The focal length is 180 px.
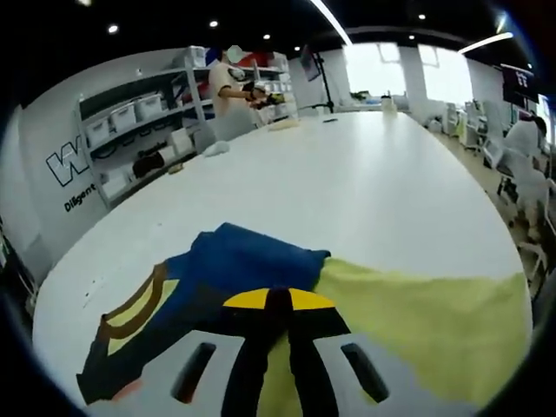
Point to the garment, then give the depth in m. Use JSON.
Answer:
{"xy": [248, 266], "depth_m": 0.166}

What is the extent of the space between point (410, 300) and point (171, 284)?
0.761ft

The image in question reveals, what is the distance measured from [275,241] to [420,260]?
0.484 ft

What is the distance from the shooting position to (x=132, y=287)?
6.91 inches

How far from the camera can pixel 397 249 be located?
6.02 inches

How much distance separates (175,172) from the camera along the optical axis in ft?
2.428

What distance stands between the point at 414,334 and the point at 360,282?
0.066m

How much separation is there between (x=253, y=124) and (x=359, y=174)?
1.328 metres

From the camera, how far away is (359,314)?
0.365 feet

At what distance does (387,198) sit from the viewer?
228mm

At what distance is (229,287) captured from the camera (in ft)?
0.497

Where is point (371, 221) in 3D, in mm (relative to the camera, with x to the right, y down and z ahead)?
(104, 16, 198)

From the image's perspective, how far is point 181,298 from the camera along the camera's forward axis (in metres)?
0.148

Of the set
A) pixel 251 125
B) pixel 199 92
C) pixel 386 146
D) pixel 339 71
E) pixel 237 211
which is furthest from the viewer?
pixel 339 71

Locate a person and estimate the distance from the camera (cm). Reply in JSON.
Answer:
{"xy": [231, 96], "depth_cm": 117.2}

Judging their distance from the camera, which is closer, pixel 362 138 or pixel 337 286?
pixel 337 286

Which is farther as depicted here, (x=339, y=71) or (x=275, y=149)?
(x=339, y=71)

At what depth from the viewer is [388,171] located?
0.971ft

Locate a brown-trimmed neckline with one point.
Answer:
(130,305)

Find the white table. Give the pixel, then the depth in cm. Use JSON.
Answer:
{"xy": [365, 191], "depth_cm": 25.6}

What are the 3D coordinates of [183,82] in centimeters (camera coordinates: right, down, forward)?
(-153.1, -196.1, 206.8)

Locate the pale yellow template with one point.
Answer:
(426, 321)
